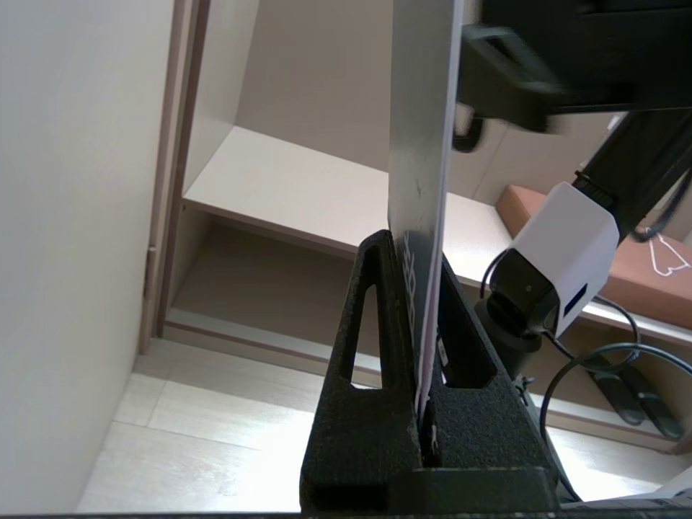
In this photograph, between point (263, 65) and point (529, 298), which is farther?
point (263, 65)

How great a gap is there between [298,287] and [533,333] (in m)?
0.910

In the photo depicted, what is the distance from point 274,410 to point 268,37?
89.7cm

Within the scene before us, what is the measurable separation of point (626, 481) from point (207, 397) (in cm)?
109.8

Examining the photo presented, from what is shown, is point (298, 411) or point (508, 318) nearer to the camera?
point (508, 318)

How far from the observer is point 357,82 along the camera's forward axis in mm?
1228

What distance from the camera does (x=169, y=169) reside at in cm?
84.8

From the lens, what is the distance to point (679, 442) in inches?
51.17

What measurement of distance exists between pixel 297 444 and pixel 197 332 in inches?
13.41

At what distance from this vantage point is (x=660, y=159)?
0.371m

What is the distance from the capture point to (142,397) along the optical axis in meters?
0.963

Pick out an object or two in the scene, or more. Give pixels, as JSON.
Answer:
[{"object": "sign", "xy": [422, 144]}]

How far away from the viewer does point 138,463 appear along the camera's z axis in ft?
2.838

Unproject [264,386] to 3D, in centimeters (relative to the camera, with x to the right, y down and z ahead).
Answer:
(-18.7, 29.4, 108.4)

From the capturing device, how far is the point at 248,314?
3.851 ft

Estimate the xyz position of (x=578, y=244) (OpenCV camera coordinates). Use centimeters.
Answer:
(20.6, -1.3, 41.1)

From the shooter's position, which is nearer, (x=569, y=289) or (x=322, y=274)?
(x=569, y=289)

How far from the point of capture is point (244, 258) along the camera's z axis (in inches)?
52.32
